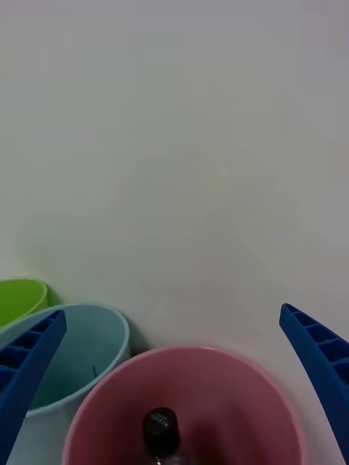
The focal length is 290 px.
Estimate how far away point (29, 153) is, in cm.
36.7
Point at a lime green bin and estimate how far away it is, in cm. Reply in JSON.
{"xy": [14, 299], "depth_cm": 46.6}
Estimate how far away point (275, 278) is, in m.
0.23
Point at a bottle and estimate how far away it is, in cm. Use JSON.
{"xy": [161, 437], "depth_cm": 22.8}
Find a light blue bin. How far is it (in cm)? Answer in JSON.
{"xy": [92, 341], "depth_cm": 38.2}
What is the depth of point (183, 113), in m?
0.23
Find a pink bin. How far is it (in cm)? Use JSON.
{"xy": [218, 407], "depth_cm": 27.5}
